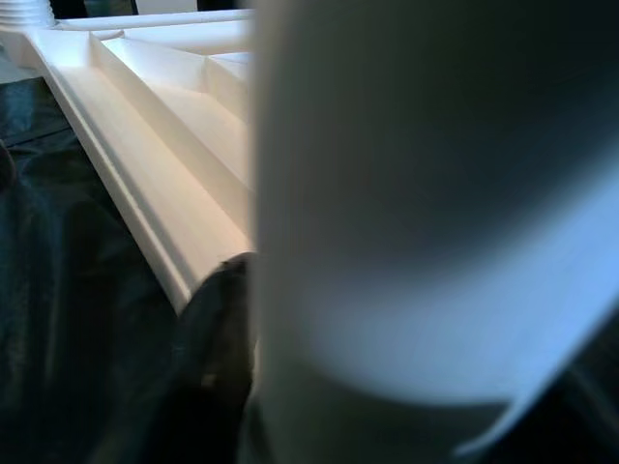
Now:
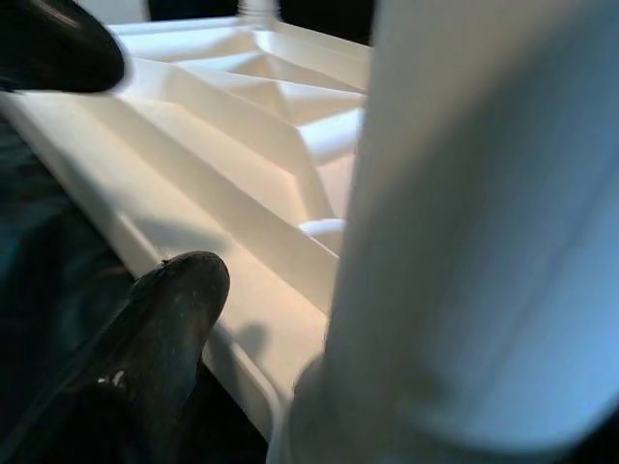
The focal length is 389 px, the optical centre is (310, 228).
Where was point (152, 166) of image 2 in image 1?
[170, 165]
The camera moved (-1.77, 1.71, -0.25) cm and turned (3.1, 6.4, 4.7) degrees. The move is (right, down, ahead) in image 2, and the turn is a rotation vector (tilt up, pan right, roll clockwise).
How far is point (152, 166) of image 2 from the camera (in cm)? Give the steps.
Same point in image 1: (170, 165)
Lens distortion: small
Without the rotation = (170, 165) rotated by (-3.1, -6.4, -4.7) degrees = (116, 198)
Shift in x = 116 - 152 = -36 px
Pixels from centre = 116 - 310 = -194 px
Depth = (focal length * move right - pixels from centre * move ahead) / shift = (389 * (-1.77) - (-194) * (-0.25)) / (-36) = (-688.53 - 48.5) / (-36) = -737.03 / (-36) = 20.5 cm
